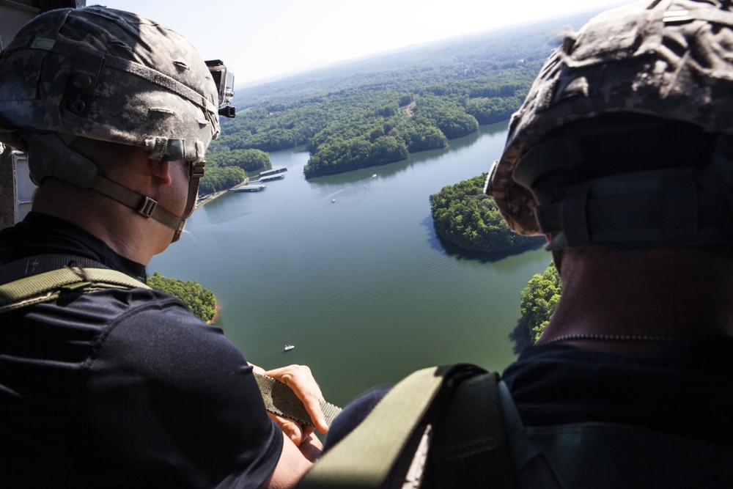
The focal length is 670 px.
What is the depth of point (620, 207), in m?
0.579
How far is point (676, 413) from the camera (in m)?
0.555
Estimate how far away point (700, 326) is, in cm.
56.9
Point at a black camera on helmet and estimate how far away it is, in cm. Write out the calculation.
Location: (223, 86)
Endpoints: (216, 59), (230, 116)
Span in the image = sqrt((230 - 216)**2 + (116 - 59)**2) = 59 px
True span ~ 6.5 cm
Depth = focal length * true span / span in the image = 670 * 6.5 / 59 = 73.8 cm
